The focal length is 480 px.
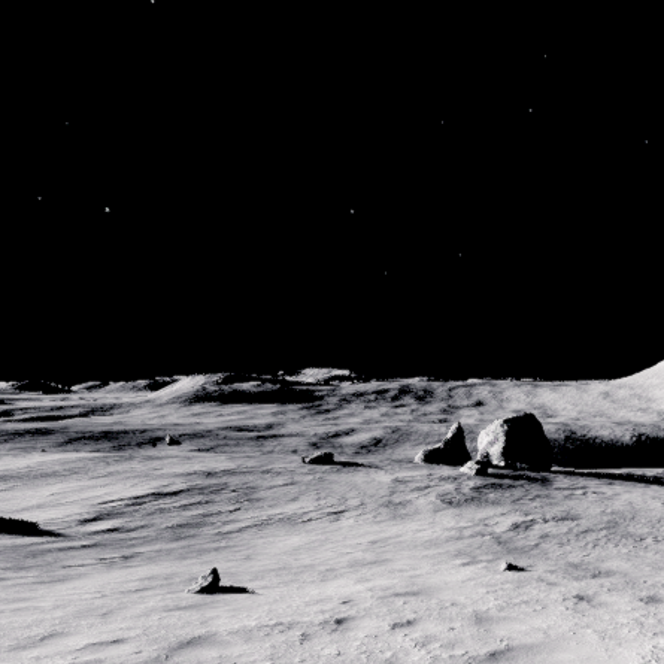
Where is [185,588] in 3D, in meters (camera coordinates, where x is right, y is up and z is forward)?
(-3.27, -5.94, 10.66)

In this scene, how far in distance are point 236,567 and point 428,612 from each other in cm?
757

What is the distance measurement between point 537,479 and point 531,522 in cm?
2140

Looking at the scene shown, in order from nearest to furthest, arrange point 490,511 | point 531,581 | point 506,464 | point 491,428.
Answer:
point 531,581 → point 490,511 → point 506,464 → point 491,428

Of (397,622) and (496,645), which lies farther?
(397,622)

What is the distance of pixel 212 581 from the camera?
10126 mm

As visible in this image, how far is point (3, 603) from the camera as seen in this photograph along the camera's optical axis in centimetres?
966

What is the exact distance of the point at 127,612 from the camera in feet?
26.9

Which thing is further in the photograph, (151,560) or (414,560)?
(151,560)

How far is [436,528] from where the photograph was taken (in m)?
18.1

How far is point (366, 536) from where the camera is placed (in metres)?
17.4

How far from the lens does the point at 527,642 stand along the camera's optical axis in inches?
211

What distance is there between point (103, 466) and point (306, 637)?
46.6m

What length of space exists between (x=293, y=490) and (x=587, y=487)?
20593 mm

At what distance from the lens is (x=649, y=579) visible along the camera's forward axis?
333 inches

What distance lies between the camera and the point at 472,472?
38287mm

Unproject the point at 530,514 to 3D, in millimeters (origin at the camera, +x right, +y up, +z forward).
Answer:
(9181, -8589, 20510)

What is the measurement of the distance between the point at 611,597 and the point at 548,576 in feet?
7.80

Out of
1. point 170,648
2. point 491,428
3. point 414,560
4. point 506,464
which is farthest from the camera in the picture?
point 491,428

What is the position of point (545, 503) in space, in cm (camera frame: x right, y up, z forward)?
(1131, -929, 2349)

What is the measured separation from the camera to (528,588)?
8475 mm

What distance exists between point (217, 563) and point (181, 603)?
543cm
